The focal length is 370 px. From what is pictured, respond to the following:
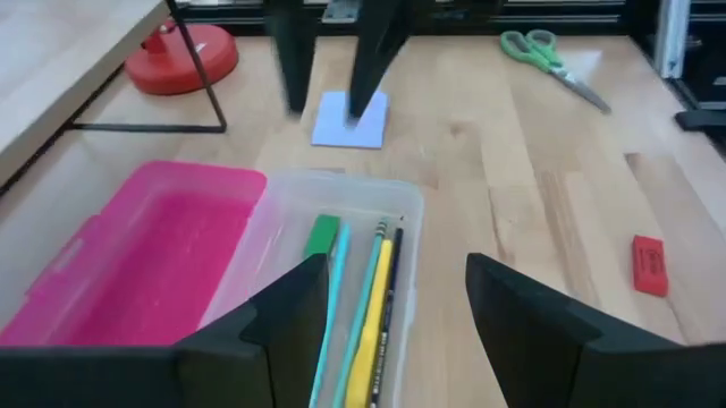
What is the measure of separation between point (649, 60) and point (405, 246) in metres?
0.436

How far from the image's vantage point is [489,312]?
3.58 inches

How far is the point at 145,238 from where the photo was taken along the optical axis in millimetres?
320

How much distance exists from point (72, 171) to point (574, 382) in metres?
0.477

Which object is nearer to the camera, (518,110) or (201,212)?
(201,212)

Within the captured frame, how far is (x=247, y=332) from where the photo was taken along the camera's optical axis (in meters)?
0.062

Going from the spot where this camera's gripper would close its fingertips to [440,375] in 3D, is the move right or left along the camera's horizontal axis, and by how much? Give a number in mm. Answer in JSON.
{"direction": "right", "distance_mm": 39}

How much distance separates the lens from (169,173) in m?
0.344

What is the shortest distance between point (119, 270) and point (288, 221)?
0.143 meters

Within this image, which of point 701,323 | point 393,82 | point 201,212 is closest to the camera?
point 701,323

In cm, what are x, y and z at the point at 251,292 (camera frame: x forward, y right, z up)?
(28.2, -8.8, -6.6)

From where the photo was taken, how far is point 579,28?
515 mm

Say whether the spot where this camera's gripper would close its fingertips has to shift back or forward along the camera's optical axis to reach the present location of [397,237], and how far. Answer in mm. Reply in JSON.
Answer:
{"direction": "forward", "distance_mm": 191}

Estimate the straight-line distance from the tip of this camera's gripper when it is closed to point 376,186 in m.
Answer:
0.203

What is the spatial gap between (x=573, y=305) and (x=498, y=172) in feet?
0.985

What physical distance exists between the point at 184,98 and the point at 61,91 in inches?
10.14

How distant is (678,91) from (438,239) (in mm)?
368

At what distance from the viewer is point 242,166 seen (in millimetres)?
377

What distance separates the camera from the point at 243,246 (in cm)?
27.8

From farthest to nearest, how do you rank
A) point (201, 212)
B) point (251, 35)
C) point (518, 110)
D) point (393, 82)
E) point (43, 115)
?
point (251, 35) → point (393, 82) → point (518, 110) → point (201, 212) → point (43, 115)

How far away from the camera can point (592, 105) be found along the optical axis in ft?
1.364

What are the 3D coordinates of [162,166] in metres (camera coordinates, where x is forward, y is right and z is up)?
(0.340, -0.190, 0.039)

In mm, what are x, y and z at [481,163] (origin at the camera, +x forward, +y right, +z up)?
(364, 114, 44)

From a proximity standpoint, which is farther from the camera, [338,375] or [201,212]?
[201,212]

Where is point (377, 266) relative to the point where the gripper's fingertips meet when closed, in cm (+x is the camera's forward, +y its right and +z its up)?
(17.5, -0.2, -2.7)

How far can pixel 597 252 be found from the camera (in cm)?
29.4
